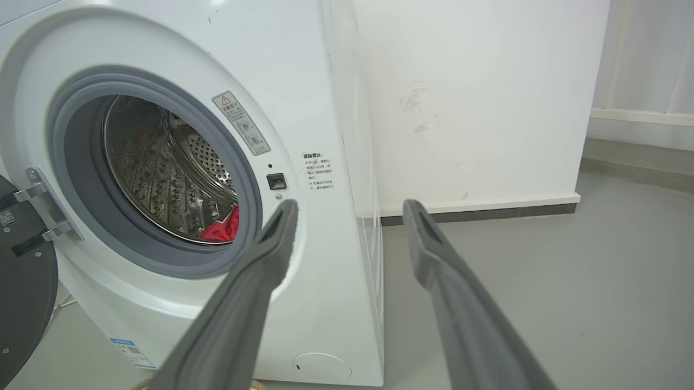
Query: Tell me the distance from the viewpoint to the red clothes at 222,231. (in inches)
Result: Approximately 22.2 inches.
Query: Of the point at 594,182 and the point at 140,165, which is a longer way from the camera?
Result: The point at 594,182.
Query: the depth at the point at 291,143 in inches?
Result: Approximately 12.0 inches.
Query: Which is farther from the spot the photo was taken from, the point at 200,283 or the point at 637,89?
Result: The point at 637,89.
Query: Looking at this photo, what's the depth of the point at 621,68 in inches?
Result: Approximately 42.8 inches.
